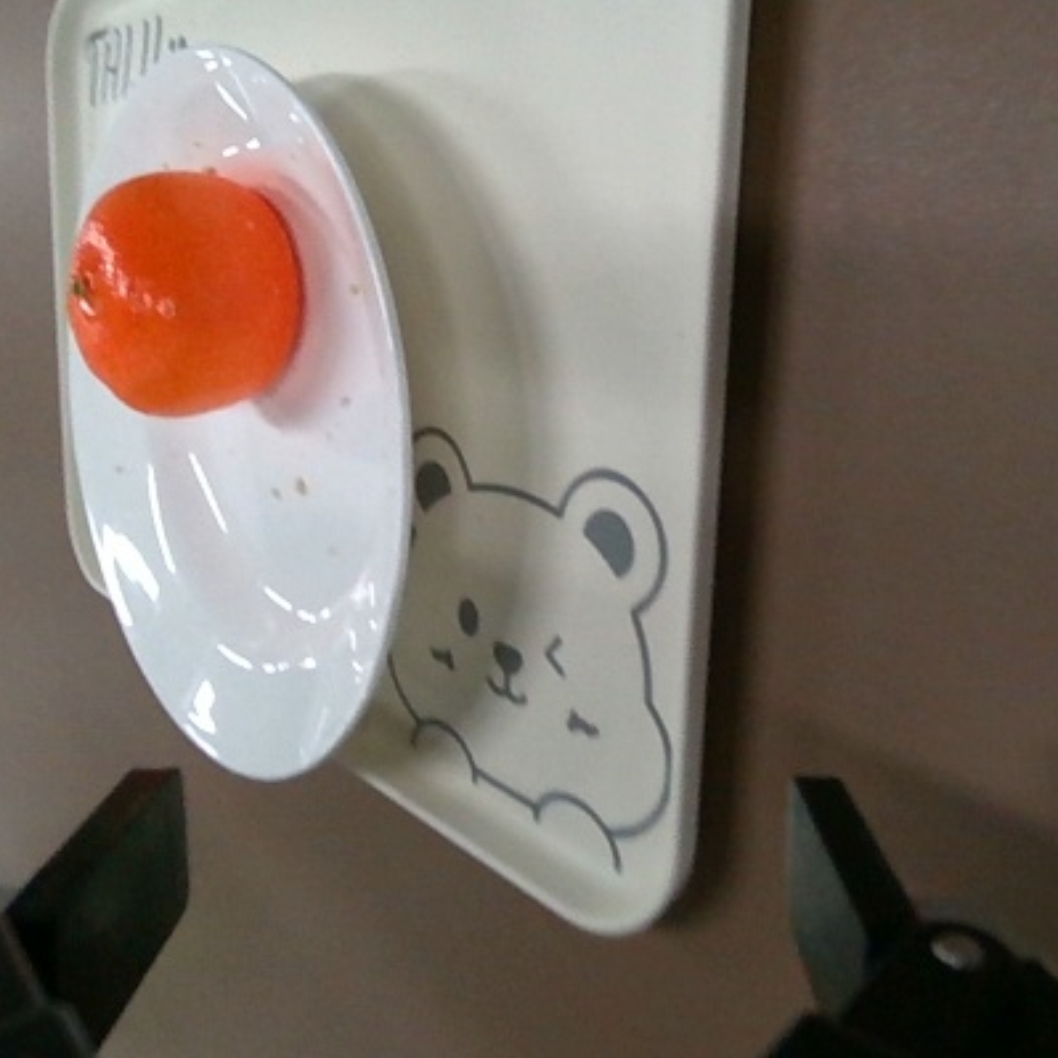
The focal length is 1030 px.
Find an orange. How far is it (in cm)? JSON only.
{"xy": [189, 293], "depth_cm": 28.8}
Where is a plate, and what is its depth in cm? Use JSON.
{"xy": [269, 635], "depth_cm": 36.3}
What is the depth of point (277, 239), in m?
0.30
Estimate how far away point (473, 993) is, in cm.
30.9
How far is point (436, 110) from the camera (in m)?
0.28
